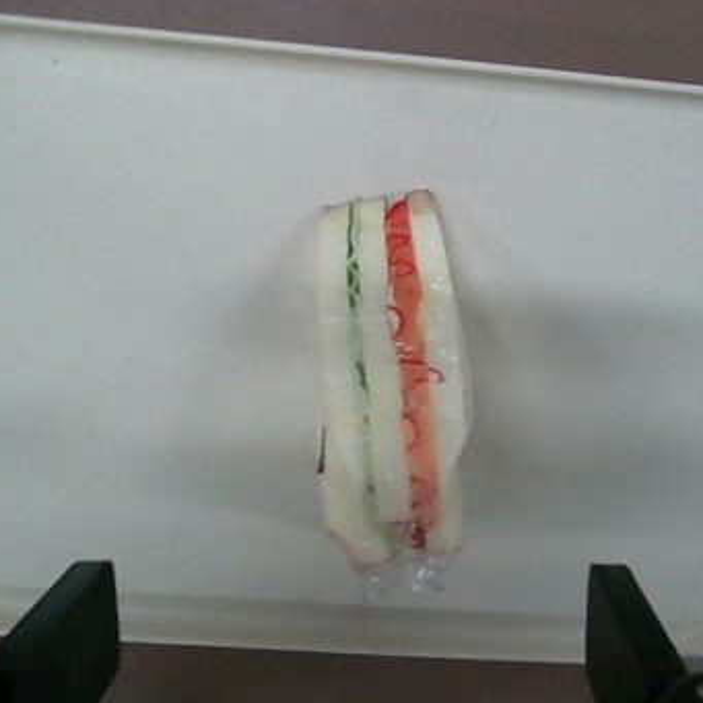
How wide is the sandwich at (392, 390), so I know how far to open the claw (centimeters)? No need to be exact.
approximately 5 cm
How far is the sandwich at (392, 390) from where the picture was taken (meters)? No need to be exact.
approximately 0.28 m
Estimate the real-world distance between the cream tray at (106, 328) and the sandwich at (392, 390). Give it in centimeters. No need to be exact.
approximately 14 cm
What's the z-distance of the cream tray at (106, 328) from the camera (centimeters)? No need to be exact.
approximately 34 cm
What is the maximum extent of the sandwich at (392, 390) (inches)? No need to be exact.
approximately 6 in
